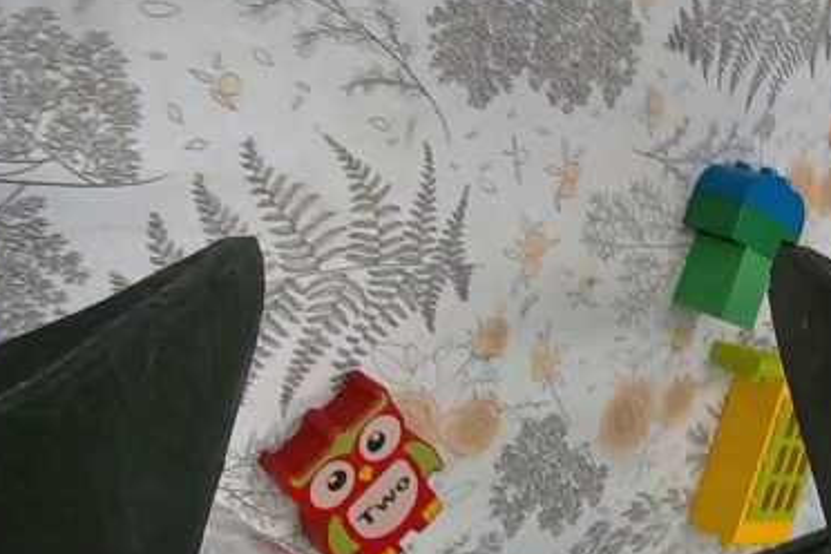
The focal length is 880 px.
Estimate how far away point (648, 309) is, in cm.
44.7
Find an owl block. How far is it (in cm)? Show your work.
Position in the image: (367, 472)
Opposite edges: (303, 533), (412, 430)
Span in the image = √((412 − 303)² + (533 − 430)²) = 150 px
Real span ≈ 5.2 cm
Distance = focal length × real span ÷ span in the image = 880 × 5.2 ÷ 150 = 30.5 cm
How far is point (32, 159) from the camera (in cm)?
24.3
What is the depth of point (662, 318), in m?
0.456
